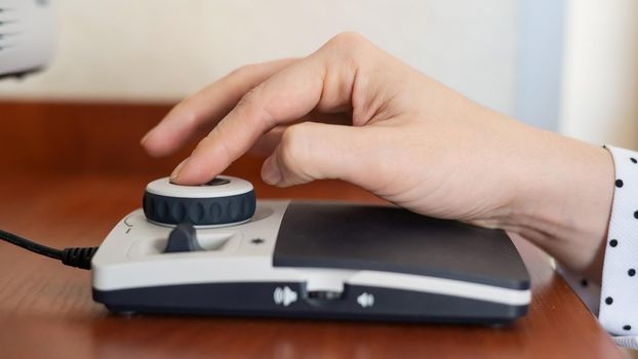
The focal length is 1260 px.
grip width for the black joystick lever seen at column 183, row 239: 1.4 cm
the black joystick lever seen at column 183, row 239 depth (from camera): 49.4 cm
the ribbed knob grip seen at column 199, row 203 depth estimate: 52.3 cm
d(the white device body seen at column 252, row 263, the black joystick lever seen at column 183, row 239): 3.2 cm
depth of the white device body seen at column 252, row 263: 47.9 cm
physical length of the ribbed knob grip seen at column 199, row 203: 4.7 cm
